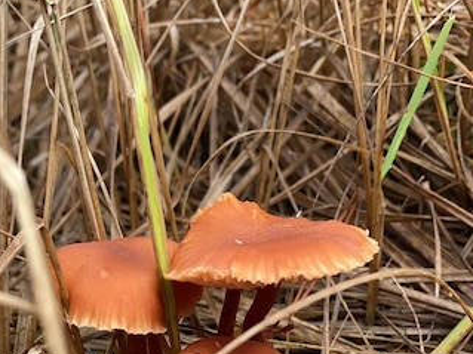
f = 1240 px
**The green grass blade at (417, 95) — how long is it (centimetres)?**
4.7 centimetres end to end.

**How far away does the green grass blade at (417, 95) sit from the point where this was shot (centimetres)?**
I'd estimate 33.5 centimetres.

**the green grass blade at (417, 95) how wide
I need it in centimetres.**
Just about 0.3 centimetres.

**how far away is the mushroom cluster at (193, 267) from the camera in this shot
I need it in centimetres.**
27.8 centimetres, roughly.

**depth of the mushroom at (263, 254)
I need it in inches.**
Around 10.9 inches.

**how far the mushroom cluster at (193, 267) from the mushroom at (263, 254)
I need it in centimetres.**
Around 1.6 centimetres, point to point.

